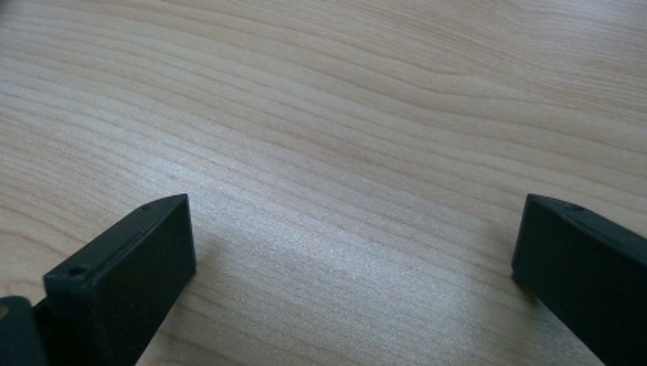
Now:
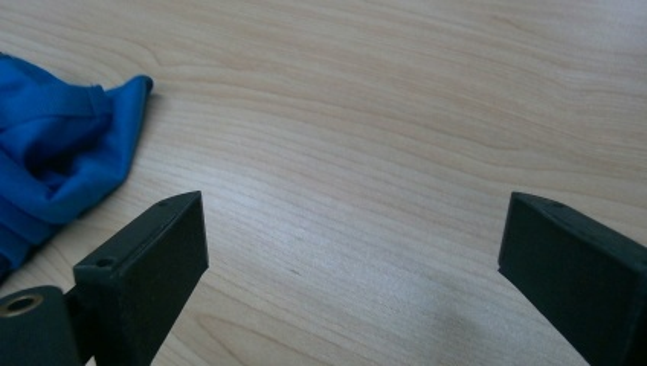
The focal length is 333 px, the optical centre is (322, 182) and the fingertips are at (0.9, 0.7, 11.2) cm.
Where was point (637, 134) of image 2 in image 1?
[595, 62]
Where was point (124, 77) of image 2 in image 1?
out of view
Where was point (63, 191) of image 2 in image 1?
out of view
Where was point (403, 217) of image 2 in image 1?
[314, 150]
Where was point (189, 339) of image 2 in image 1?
out of view
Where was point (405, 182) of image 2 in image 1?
[320, 108]
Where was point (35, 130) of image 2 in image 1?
out of view
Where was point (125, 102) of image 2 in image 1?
out of view
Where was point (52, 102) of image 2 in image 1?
out of view
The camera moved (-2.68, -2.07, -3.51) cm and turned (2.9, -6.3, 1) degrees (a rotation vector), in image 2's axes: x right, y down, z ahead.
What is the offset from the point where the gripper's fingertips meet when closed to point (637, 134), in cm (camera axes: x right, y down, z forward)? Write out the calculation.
In image 1: (595, 62)
Lens distortion: small
Without the rotation = (595, 62) rotated by (-2.9, 6.3, -1) degrees = (654, 64)
Disparity in y = 64 − 134 = -70 px
Pixels from centre = 64 − 182 = -118 px
Depth = (focal length × move down − pixels from centre × move ahead) / disparity = (333 × (-2.07) − (-118) × (-3.51)) / (-70) = (-689.31 − 414.18) / (-70) = -1103.49 / (-70) = 15.8 cm
Right of the camera ≈ 15.1 cm
Down from the camera ≈ -2.3 cm
Offset = (right, down, depth) − fingertips = (15.1, -2.3, 15.8) − (0.9, 0.7, 11.2) = (14.2, -3.0, 4.6) cm
If I closed now, would that point be between the fingertips? no
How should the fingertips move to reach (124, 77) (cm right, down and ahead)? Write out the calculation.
In image 1: out of view, so can't triangulate
Estimated depth ≈ 22.0 cm
Right of the camera ≈ -13.3 cm
Down from the camera ≈ -7.1 cm
Offset = (right, down, depth) − fingertips = (-13.3, -7.1, 22.0) − (0.9, 0.7, 11.2) = (-14.2, -7.8, 10.8) cm
If I closed now, would that point be between the fingertips? no
